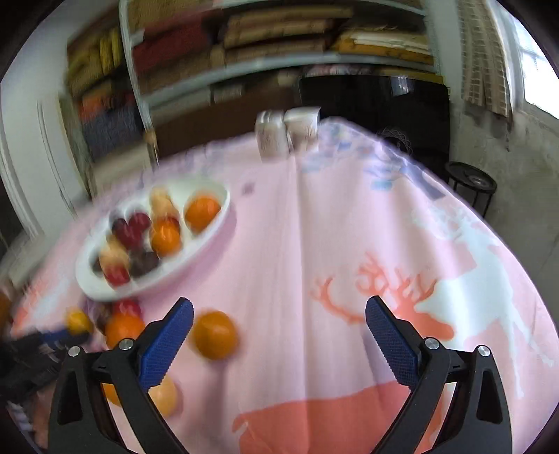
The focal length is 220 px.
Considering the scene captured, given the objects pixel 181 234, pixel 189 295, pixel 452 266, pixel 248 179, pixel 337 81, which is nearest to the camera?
pixel 452 266

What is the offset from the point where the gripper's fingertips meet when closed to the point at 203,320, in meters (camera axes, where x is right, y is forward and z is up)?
(-0.053, 0.002, -0.019)

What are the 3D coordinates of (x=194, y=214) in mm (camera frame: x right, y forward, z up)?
(-100, 234, 28)

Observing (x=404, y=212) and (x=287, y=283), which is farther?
(x=404, y=212)

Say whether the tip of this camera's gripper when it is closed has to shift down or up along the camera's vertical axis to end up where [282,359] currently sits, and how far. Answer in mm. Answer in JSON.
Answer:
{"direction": "down", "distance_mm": 46}

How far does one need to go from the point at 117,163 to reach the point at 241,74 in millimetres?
928

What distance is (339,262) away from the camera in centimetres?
18.4

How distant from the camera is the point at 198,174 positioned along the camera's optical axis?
0.45 m

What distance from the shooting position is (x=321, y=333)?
0.459 ft

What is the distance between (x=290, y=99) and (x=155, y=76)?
793mm

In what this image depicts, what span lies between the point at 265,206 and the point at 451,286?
241 millimetres

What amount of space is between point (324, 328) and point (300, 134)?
1.233 feet

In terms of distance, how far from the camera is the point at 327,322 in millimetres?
146

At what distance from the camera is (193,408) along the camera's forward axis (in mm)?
107

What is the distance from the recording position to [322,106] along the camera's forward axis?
92.5 cm

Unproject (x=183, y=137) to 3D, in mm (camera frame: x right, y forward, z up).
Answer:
(-555, 1036, 571)

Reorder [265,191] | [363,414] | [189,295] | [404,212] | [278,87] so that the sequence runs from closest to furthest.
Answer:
1. [363,414]
2. [189,295]
3. [404,212]
4. [265,191]
5. [278,87]

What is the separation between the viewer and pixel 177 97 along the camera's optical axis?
946 millimetres

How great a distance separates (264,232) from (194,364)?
159 mm

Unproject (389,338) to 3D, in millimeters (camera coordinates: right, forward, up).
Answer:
(48, 80, -45)

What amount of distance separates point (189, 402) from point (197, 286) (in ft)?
0.38

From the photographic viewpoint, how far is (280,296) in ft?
0.57

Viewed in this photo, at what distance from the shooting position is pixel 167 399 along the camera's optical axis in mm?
97

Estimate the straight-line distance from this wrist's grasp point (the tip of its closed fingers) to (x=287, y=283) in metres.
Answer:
0.05

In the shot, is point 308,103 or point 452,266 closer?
point 452,266

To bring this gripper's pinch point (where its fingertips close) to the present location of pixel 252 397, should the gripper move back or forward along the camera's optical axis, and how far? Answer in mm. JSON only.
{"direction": "back", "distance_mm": 19}
